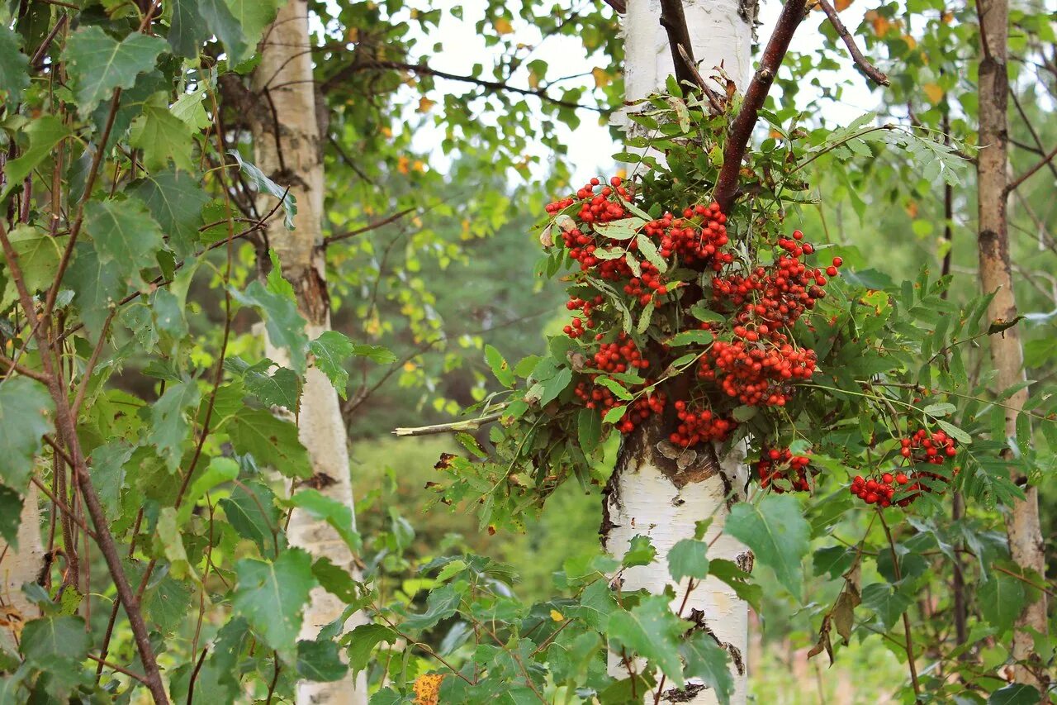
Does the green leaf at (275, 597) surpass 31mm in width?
Yes.

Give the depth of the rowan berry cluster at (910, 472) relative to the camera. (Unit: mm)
About 991mm.

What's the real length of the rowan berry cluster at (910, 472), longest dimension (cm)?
About 8.4cm.

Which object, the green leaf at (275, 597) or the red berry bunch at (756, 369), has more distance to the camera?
The red berry bunch.

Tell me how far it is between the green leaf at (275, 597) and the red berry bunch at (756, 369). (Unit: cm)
About 39.0cm.

